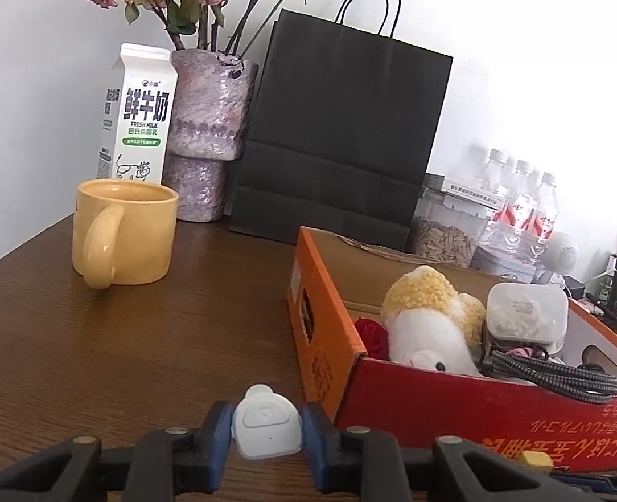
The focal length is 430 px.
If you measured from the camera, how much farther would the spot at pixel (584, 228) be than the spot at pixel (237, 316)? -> about 42.9 cm
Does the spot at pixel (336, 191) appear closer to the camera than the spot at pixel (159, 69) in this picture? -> no
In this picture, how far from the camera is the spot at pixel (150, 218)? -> about 34.0 cm
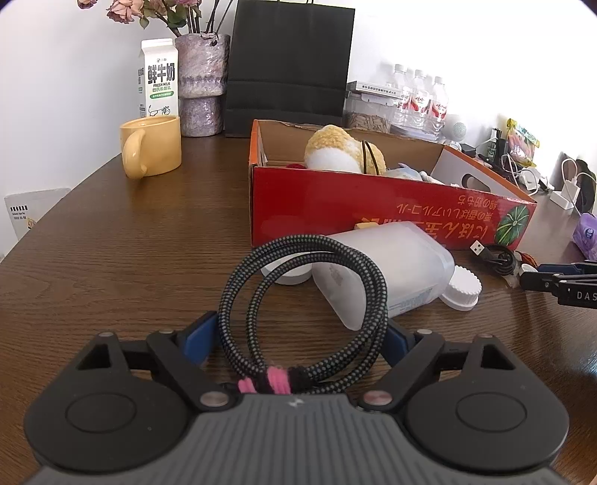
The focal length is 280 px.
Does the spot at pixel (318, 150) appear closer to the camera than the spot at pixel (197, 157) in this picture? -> yes
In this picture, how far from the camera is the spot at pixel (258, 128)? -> about 34.0 cm
